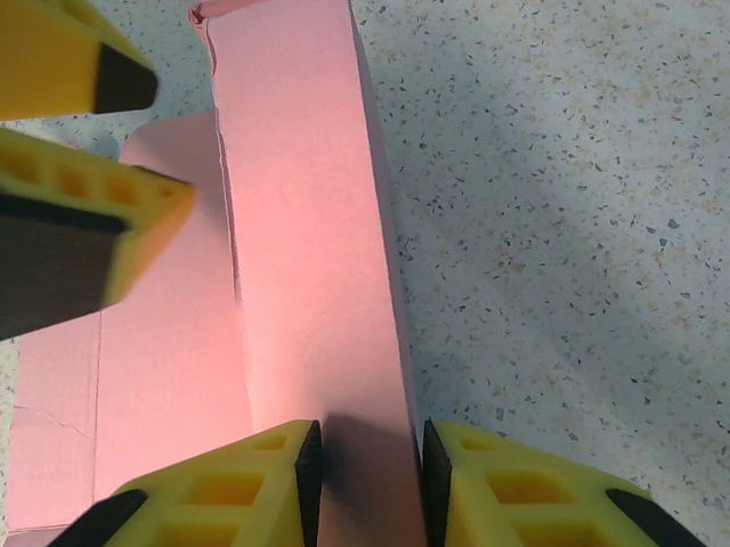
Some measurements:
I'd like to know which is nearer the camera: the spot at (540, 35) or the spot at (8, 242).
The spot at (8, 242)
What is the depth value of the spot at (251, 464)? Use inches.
2.8 inches
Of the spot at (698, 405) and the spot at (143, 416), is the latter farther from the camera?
Yep
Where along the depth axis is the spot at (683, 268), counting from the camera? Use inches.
7.0 inches
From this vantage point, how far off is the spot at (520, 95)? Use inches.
8.0 inches
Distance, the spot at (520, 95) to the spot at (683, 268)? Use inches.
4.0 inches
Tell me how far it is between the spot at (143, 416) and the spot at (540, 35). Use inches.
10.0 inches
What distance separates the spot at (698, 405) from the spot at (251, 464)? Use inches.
6.8 inches
